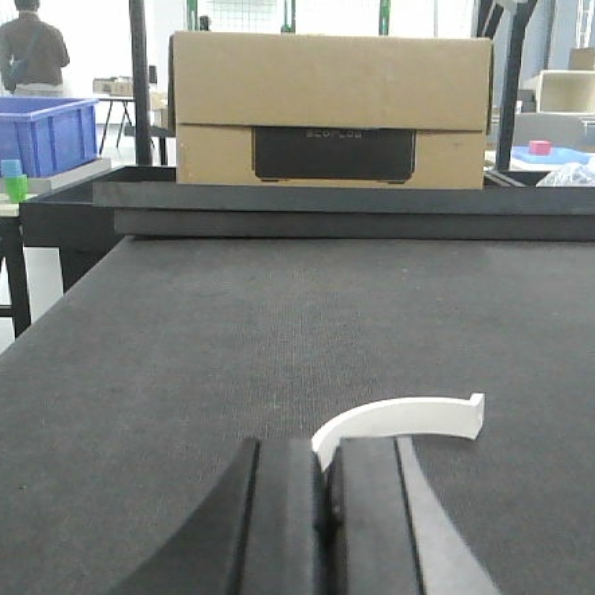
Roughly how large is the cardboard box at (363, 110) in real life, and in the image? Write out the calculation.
Actual size ≈ 45.4 cm
Endpoints: (176, 107), (488, 113)
Size in the image = √((488 - 176)² + (113 - 107)²) = 312 px
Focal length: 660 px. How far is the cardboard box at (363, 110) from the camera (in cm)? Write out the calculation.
Depth = focal length × actual size / size in the image = 660 × 45.4 / 312 = 96.0 cm
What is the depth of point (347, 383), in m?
0.53
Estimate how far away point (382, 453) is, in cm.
10.2
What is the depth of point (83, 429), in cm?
45.4
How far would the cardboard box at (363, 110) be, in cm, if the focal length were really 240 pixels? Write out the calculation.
Depth = focal length × actual size / size in the image = 240 × 45.4 / 312 = 34.9 cm
